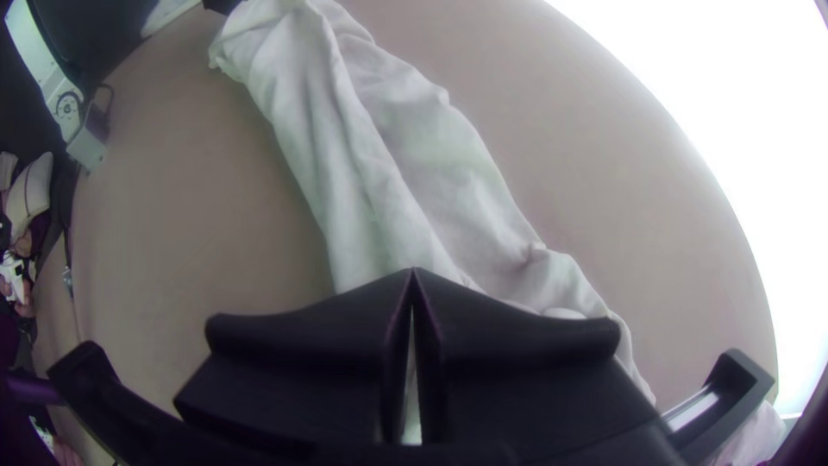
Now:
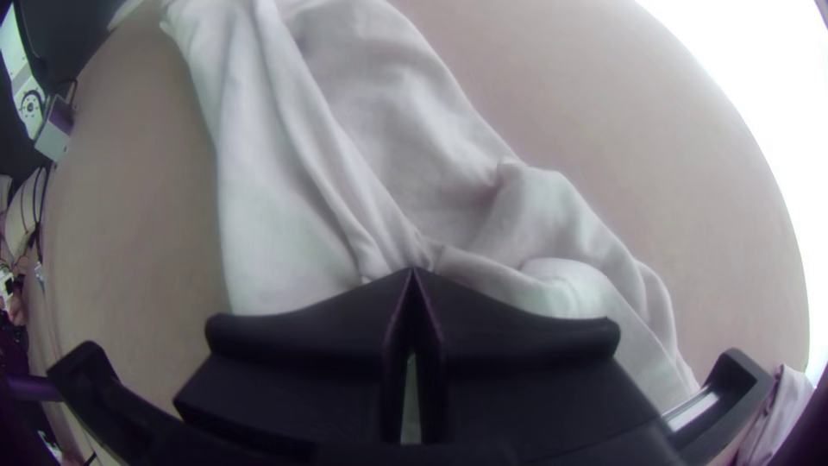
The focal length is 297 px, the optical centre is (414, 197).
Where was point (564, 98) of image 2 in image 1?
[575, 193]
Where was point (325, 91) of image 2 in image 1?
[412, 182]
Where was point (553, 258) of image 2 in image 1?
[560, 308]
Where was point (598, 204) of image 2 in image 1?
[590, 272]
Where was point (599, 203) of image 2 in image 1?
[591, 271]
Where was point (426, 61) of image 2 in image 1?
[486, 168]
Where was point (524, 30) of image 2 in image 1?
[552, 131]
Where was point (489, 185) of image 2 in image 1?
[522, 261]
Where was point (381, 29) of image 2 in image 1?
[455, 137]
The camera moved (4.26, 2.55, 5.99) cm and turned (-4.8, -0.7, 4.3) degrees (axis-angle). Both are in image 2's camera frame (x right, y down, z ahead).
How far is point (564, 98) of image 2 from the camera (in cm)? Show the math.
In image 1: (575, 193)
Lens distortion: too large to triangulate
Estimated depth ~ 14.5 cm
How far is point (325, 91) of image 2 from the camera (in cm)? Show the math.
In image 1: (412, 182)
Lens distortion: too large to triangulate
Estimated depth ~ 13.4 cm
